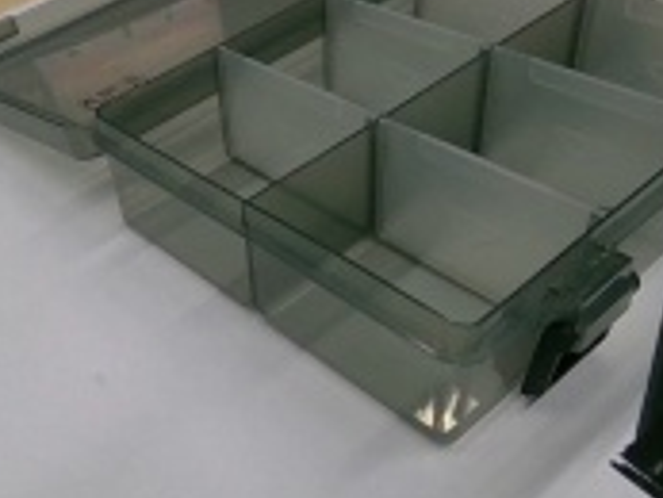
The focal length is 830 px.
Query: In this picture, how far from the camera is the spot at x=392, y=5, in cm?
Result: Approximately 32 centimeters
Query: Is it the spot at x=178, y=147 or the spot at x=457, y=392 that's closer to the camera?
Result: The spot at x=457, y=392
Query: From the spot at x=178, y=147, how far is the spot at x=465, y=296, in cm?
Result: Approximately 10 centimeters
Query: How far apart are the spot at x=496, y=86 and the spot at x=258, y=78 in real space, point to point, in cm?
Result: Approximately 7 centimeters
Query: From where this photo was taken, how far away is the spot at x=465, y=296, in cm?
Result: Approximately 24 centimeters
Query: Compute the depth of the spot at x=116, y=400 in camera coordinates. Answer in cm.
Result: Approximately 21 centimeters
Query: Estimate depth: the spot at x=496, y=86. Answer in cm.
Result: Approximately 26 centimeters
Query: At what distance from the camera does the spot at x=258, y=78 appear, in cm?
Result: Approximately 25 centimeters
